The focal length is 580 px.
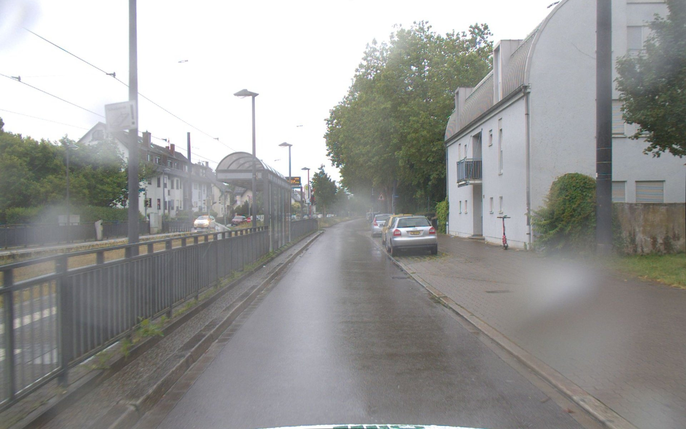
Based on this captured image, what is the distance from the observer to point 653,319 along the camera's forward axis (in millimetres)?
8123

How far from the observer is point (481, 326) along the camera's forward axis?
7.97 meters

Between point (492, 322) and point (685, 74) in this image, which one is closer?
point (492, 322)

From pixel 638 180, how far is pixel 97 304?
20.2m

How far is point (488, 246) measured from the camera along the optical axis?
23.7 meters

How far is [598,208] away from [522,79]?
673 cm

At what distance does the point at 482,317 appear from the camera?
8677mm

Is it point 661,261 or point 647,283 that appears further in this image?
point 661,261

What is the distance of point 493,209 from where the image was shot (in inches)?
1045

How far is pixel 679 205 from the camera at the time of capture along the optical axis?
1666 centimetres

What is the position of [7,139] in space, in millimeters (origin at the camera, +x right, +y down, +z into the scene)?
(-25484, -5052, 43107)

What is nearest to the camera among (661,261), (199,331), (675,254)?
(199,331)

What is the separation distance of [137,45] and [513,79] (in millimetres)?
18635

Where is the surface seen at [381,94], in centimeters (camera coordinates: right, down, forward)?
(249, -834, 4320)

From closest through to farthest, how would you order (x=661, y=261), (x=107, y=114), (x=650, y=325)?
(x=107, y=114) → (x=650, y=325) → (x=661, y=261)

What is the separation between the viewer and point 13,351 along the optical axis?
11.8 feet

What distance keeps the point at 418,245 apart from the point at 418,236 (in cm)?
30

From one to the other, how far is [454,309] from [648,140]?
23.4 feet

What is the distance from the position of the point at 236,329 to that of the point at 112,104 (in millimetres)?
3148

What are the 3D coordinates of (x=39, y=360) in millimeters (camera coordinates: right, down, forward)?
(-2099, 963, 3913)

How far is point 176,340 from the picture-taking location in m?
6.54

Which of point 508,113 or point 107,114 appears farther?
point 508,113

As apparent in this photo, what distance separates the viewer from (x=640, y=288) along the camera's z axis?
36.1ft
